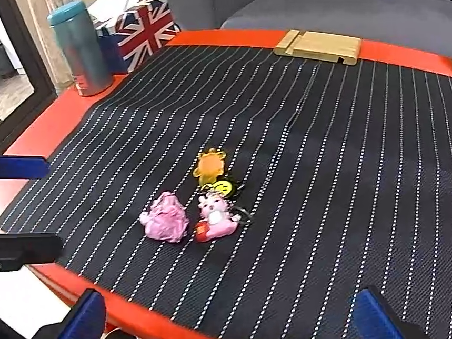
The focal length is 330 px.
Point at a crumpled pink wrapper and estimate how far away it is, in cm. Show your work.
Location: (166, 217)
Opposite edges: (147, 237), (183, 206)
Size in pixels = √((183 - 147)² + (237 - 206)²) = 48 px
True size ≈ 3.9 cm
Distance = focal length · true size / size in pixels = 330 · 3.9 / 48 = 26.8 cm
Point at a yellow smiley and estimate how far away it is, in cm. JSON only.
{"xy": [222, 185], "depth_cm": 29.4}
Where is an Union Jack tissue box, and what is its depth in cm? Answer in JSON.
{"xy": [143, 29], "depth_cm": 50.6}
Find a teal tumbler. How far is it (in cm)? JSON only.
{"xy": [83, 47], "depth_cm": 42.9}
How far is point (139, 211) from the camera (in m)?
0.303
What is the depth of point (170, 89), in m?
0.445
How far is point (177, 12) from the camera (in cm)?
68.1
